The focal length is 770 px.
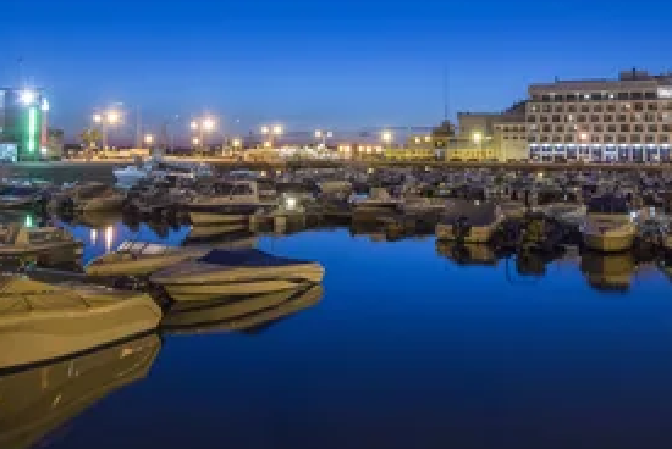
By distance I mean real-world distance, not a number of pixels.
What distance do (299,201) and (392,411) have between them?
39.4 meters

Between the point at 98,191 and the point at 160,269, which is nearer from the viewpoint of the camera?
the point at 160,269

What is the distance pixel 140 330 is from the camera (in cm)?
1713

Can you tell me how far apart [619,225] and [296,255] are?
525 inches

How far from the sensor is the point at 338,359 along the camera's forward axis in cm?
1698

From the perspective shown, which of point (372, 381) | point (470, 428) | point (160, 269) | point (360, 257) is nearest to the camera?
point (470, 428)

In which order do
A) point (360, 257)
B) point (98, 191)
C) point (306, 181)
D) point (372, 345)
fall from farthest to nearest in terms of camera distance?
point (306, 181) > point (98, 191) > point (360, 257) > point (372, 345)

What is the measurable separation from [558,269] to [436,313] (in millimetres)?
9029

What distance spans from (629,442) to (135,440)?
731 centimetres

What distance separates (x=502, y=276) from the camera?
91.9 ft

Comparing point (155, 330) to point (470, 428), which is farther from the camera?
point (155, 330)

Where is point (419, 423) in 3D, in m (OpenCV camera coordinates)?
(1.30, 3.13, 12.88)

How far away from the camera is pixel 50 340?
14781mm

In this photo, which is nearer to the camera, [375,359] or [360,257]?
[375,359]

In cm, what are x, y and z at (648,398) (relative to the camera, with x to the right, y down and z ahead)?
(552, 304, 1449)

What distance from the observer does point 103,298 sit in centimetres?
1608

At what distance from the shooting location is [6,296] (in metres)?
14.4

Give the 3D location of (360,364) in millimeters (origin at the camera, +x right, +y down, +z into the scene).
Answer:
(476, 2879, 16609)

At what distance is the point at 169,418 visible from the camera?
12759 millimetres

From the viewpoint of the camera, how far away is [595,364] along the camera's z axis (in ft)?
55.3

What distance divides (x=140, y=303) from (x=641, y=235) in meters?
24.0

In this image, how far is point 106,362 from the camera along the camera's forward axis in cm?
1561

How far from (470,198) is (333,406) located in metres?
45.9
